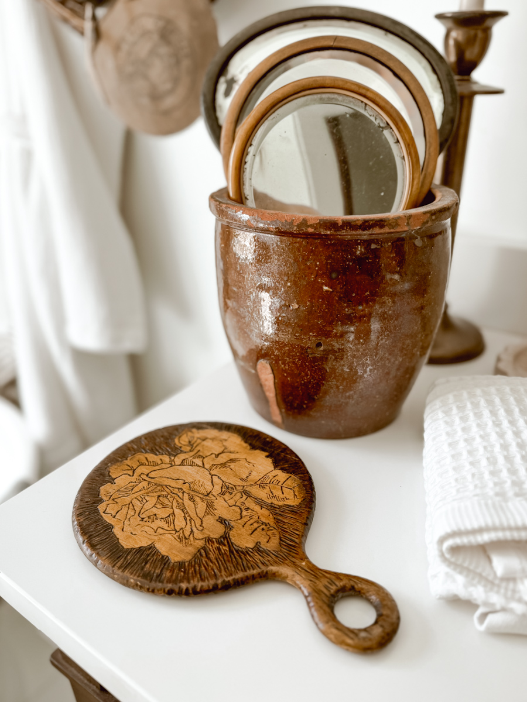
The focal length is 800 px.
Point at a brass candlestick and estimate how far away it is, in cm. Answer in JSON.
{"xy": [453, 158], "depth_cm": 73.2}
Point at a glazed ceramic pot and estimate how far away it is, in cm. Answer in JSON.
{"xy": [332, 308], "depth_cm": 57.0}
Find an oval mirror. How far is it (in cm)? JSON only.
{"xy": [320, 26], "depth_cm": 63.8}
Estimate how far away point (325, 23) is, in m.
0.63
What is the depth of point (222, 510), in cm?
55.1
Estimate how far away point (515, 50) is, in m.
0.77
